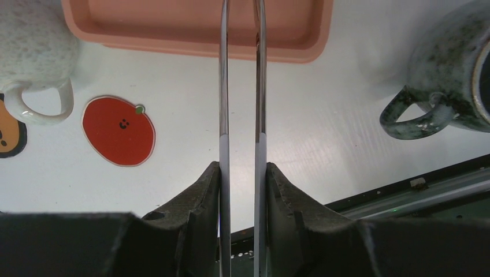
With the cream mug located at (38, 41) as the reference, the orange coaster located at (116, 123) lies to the right in the picture.
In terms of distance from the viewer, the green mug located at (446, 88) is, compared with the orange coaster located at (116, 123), closer.
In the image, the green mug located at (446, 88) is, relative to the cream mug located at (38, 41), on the right.
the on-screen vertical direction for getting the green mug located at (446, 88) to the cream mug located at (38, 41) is up
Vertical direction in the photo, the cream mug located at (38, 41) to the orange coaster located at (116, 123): down.
